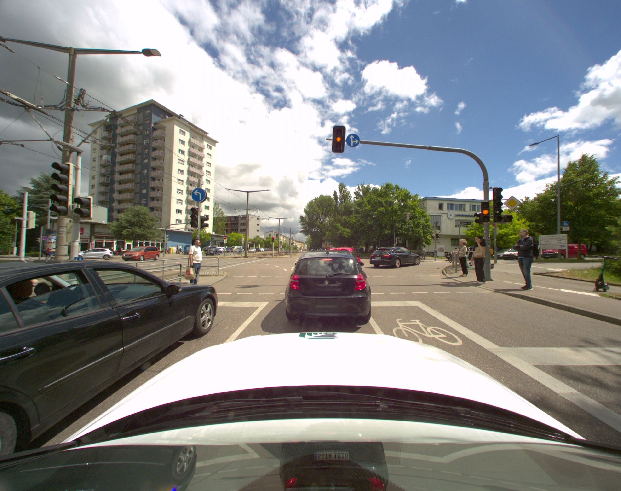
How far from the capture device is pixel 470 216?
42832mm

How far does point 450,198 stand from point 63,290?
48992 mm

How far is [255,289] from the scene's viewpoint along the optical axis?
8.18 m

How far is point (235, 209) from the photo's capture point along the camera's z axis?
33.9 m

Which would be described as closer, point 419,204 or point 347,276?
point 347,276

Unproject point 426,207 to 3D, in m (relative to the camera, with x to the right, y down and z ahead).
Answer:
(20.30, -6.61, 42.31)

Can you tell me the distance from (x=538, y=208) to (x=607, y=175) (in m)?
4.86

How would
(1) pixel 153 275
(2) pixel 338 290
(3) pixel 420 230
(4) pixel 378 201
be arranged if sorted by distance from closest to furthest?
(1) pixel 153 275 < (2) pixel 338 290 < (3) pixel 420 230 < (4) pixel 378 201

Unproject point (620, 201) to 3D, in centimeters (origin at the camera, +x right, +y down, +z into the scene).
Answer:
(2295, -313, 1743)

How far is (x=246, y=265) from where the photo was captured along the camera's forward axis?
1869 cm

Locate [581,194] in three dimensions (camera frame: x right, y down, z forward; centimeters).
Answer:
(2076, -384, 1811)

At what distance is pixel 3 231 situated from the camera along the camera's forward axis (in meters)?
36.2

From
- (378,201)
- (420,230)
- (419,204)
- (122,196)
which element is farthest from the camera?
(122,196)

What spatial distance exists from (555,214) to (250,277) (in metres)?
25.4

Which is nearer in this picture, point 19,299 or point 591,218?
point 19,299

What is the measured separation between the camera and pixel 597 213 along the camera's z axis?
1893cm

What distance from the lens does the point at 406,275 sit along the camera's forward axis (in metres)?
11.5

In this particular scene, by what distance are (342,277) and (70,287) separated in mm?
3489

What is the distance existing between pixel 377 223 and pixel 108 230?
49013mm

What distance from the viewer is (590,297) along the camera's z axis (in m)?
6.31

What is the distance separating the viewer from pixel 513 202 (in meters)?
9.07

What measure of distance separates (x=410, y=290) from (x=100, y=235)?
58900mm

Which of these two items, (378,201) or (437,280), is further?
(378,201)
